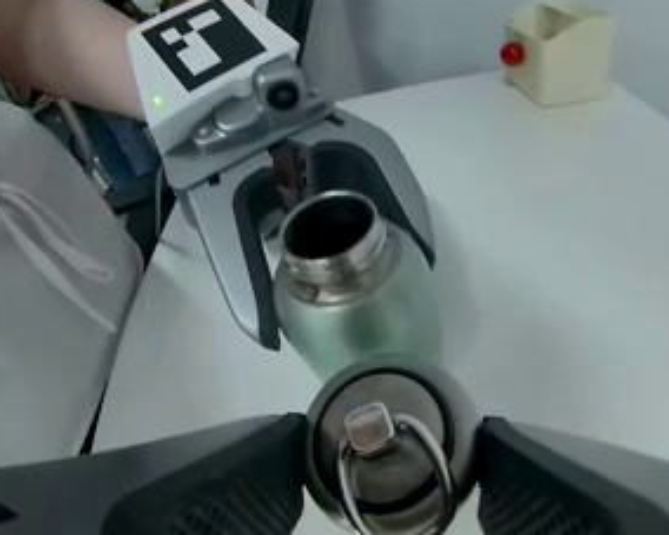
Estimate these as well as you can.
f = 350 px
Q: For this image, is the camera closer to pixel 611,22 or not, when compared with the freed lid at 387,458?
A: no
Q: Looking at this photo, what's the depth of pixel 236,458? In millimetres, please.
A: around 71 mm
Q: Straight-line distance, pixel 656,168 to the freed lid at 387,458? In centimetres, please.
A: around 37 cm
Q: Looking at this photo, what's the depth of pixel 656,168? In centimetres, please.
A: around 25 cm
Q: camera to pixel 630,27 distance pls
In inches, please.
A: around 15 in
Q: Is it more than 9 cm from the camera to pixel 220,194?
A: yes
